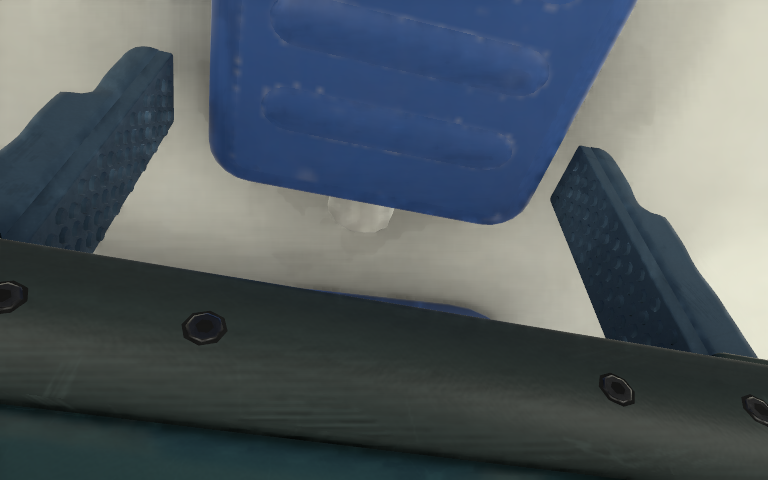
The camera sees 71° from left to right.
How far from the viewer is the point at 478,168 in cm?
14.1

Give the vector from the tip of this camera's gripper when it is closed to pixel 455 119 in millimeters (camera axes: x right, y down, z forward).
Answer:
(19, 0, -18)

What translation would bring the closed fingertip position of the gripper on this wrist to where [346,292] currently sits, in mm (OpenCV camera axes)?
(-15, 52, 75)

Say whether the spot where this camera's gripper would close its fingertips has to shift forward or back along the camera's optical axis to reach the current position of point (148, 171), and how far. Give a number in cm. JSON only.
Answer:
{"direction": "forward", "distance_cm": 3.3}

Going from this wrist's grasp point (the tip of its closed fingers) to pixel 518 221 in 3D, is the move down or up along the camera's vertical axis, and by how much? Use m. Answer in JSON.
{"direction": "down", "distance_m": 0.023}

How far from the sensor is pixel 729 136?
0.571 feet

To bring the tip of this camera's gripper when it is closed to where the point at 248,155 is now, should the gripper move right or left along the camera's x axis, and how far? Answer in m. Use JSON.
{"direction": "left", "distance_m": 0.034}

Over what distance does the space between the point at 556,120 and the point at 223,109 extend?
82mm

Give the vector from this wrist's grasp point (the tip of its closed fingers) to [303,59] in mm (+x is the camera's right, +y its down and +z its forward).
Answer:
(-17, -11, -29)

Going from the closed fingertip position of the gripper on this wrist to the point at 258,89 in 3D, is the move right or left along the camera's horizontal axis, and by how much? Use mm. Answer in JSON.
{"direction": "left", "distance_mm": 28}

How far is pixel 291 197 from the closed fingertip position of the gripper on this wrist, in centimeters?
5.4

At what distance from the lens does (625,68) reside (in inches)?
6.24

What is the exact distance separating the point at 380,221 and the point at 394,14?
0.216 ft

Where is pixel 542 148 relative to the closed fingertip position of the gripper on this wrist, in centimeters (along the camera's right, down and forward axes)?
(4.2, 0.6, -1.2)

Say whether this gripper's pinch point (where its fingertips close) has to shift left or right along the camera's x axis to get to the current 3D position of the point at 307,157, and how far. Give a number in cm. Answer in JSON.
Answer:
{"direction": "left", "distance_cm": 1.9}

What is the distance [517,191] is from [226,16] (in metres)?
0.084

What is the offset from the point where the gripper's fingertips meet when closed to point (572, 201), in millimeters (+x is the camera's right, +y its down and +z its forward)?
(54, 19, 0)

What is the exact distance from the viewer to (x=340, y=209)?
162 mm

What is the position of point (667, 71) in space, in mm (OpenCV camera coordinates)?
(84, -50, 159)

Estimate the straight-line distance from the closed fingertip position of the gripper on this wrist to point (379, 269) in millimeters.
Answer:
78
